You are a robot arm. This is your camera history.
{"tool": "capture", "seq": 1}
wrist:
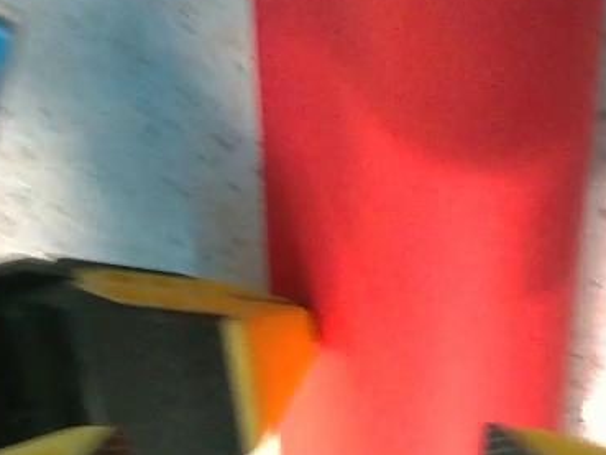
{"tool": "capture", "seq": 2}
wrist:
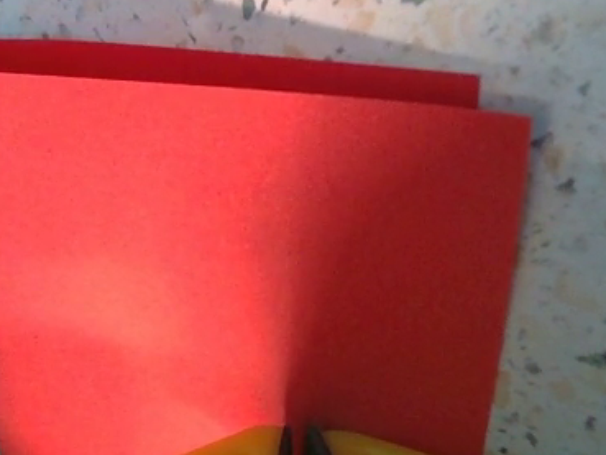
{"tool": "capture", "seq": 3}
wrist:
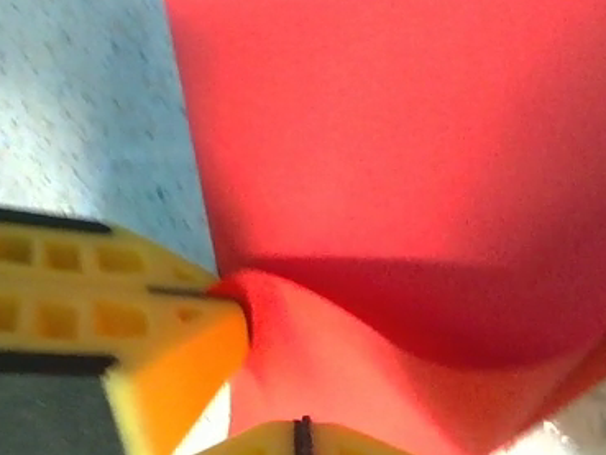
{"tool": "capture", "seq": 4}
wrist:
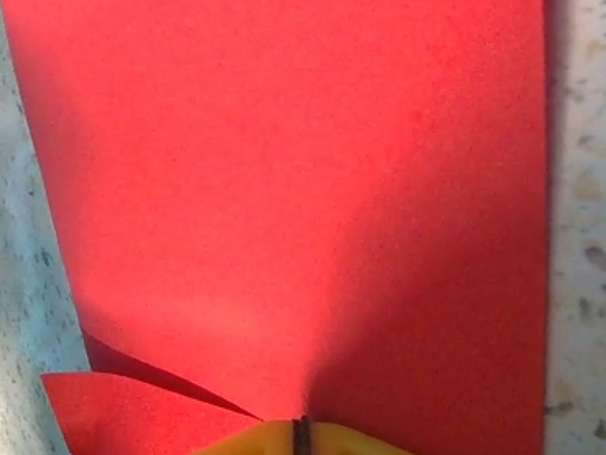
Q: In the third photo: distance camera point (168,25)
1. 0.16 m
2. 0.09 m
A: 1. 0.16 m
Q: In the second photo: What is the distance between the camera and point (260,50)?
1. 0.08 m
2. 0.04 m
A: 1. 0.08 m
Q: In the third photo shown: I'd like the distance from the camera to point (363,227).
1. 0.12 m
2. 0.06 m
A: 1. 0.12 m
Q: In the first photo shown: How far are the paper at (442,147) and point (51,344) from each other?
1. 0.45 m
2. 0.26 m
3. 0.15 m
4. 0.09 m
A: 4. 0.09 m
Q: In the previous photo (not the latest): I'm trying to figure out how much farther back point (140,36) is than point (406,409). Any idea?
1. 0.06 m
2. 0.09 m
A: 1. 0.06 m
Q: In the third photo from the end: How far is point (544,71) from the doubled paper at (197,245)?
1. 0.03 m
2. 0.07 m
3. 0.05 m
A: 3. 0.05 m
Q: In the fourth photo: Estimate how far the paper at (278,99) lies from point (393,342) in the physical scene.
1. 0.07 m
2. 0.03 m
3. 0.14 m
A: 2. 0.03 m
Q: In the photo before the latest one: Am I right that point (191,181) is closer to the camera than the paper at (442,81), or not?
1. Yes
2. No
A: 2. No
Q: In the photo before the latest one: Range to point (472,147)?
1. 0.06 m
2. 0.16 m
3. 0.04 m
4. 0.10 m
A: 4. 0.10 m
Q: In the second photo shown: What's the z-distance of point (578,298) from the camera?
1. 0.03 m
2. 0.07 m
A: 2. 0.07 m
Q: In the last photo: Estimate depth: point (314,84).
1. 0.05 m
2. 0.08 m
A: 2. 0.08 m
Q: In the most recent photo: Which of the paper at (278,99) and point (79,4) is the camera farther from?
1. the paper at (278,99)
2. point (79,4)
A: 2. point (79,4)
